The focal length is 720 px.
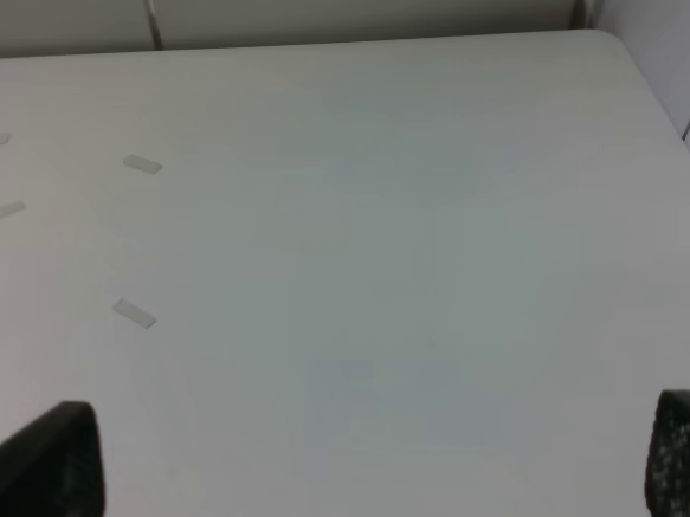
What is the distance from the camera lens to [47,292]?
478 mm

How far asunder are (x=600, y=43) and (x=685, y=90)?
126mm

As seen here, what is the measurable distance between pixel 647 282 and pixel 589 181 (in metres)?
0.104

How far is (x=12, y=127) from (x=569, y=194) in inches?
17.88

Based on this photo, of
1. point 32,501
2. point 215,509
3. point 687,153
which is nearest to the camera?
point 32,501

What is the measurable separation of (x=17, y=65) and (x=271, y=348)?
0.412 m

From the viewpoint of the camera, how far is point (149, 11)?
697mm

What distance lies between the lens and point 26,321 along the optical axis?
46.4 centimetres

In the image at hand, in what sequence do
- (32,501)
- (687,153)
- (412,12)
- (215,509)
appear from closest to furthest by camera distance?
(32,501), (215,509), (687,153), (412,12)

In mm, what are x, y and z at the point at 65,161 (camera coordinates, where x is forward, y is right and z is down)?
(576, -220, -76)

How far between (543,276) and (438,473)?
167 mm

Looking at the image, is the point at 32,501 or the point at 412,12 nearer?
the point at 32,501

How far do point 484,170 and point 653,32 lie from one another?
216mm

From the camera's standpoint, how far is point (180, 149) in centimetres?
58.6

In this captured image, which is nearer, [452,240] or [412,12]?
[452,240]

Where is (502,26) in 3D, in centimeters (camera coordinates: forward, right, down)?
(74.1, 16.0, -23.6)

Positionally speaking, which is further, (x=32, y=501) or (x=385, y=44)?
(x=385, y=44)

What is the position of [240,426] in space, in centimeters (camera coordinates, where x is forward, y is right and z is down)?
(41.4, -6.0, 9.6)

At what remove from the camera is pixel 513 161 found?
1.885ft

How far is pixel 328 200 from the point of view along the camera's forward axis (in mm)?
544

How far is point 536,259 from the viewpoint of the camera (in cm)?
50.2

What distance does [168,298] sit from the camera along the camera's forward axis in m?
0.479

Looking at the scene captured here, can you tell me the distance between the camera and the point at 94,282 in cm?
48.4
